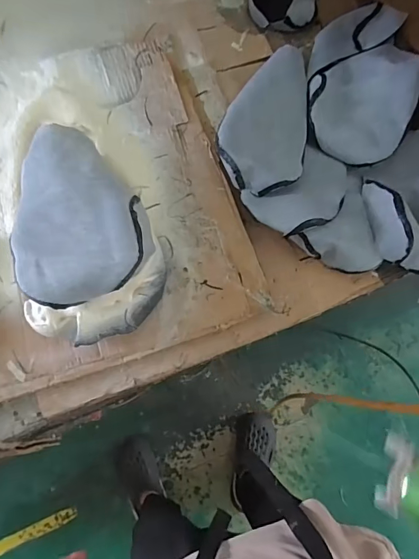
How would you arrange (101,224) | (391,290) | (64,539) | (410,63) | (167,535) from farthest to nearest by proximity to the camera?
(391,290)
(64,539)
(410,63)
(167,535)
(101,224)

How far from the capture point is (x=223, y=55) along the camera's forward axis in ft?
2.597

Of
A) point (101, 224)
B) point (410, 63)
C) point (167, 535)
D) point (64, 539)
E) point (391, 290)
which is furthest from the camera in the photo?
point (391, 290)

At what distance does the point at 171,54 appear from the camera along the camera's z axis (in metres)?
0.783

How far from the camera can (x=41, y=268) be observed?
521 mm

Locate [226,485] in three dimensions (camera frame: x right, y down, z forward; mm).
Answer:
(54, 663, 1307)

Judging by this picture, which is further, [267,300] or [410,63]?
[410,63]

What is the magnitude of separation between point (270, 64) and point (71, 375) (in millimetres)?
661

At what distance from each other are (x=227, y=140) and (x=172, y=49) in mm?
270

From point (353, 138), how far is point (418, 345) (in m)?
1.001

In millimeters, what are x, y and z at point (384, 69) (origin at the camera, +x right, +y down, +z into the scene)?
(327, -393, 760)

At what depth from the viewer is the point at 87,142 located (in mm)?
635

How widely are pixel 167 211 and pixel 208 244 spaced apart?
91 millimetres

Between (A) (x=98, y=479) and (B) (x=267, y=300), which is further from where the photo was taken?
(A) (x=98, y=479)

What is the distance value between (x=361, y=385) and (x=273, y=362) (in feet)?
1.018

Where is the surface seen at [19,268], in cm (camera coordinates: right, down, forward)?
(-24.6, -1.4, 52.6)

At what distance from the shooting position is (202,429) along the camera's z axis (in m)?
1.359

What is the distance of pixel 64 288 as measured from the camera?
20.15 inches

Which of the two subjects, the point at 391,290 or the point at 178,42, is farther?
the point at 391,290

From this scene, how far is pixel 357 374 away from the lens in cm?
140.5

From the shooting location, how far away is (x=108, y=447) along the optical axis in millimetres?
1333

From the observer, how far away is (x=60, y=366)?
64.6 cm

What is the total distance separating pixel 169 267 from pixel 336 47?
1.859 feet
